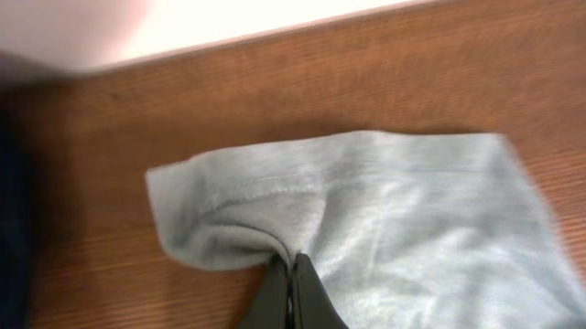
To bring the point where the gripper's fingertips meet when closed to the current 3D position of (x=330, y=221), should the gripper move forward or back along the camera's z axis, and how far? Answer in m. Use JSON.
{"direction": "forward", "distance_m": 0.033}

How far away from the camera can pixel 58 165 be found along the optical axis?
0.142 meters

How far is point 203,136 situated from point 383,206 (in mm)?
88

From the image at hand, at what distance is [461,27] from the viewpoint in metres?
0.145

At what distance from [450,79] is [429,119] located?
0.023 metres

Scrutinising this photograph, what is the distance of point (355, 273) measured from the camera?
12.5 centimetres

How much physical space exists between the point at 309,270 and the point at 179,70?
0.118 metres

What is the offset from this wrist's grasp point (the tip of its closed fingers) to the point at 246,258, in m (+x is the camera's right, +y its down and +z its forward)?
(-0.020, 0.007, 0.034)

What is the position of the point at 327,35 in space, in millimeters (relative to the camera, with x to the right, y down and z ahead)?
(16, -65, 147)

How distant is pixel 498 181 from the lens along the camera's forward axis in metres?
0.132

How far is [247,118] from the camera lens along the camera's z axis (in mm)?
142

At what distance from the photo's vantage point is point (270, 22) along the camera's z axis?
0.148 m

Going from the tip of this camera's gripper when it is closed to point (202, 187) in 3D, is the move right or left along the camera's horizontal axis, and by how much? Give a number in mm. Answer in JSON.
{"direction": "left", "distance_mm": 40}

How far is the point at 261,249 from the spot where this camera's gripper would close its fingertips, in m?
0.035

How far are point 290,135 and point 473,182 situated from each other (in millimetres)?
85

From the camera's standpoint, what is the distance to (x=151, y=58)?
15.0 centimetres

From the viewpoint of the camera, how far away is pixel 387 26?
14.7 cm

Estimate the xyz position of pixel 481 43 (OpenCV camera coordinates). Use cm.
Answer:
(9.1, -5.9, 14.3)

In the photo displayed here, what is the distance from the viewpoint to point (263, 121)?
5.56 inches

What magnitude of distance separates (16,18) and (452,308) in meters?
0.216

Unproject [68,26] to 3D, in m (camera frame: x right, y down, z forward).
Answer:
(-0.099, -0.060, 0.128)

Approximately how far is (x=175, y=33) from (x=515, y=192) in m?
0.174
